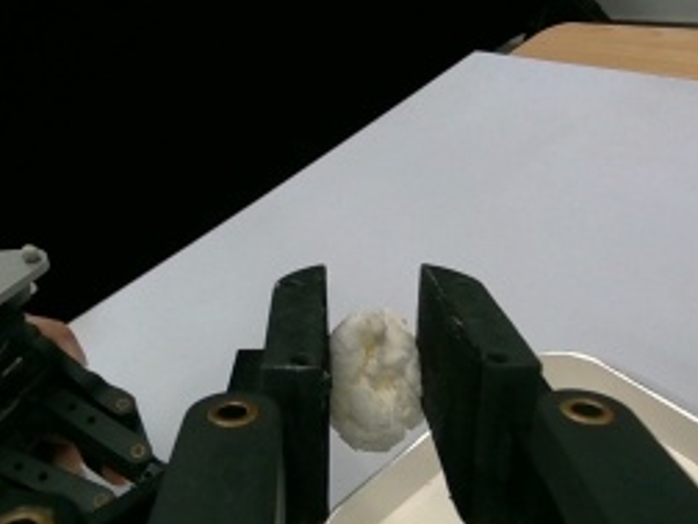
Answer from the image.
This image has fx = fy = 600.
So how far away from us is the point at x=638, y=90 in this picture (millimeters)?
434mm.
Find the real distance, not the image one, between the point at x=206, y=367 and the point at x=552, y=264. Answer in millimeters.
221mm.
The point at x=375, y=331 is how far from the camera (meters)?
0.095m.
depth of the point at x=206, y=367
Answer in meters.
0.387m.
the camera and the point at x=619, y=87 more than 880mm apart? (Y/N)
N.
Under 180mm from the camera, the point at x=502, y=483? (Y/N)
Y.
